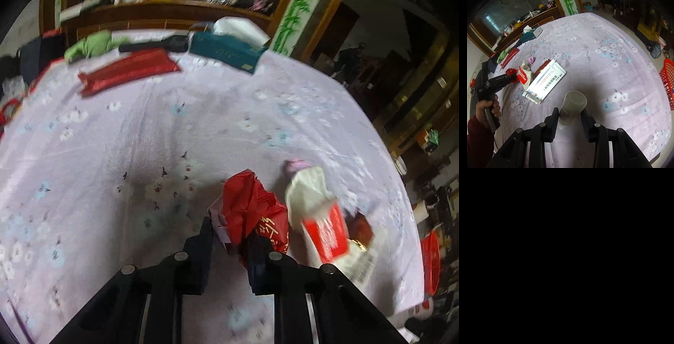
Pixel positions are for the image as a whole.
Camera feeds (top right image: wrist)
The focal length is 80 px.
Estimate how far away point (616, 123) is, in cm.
13.0
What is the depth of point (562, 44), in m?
0.269
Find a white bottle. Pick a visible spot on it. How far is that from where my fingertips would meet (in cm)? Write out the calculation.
Where the fingertips would meet: at (569, 111), depth ≈ 12.9 cm
White bottle: at (573, 103), depth ≈ 9.0 cm
Ahead = object depth - fingertip depth = 9.0 - 12.9 = -3.9 cm
Right of the fingertips ≈ 0.4 cm
Down from the fingertips ≈ -2.0 cm
Straight-line distance = √(ahead² + right² + down²) = √((-3.9)² + 0.4² + (-2.0)²) = 4.4 cm
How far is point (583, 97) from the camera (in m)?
0.096
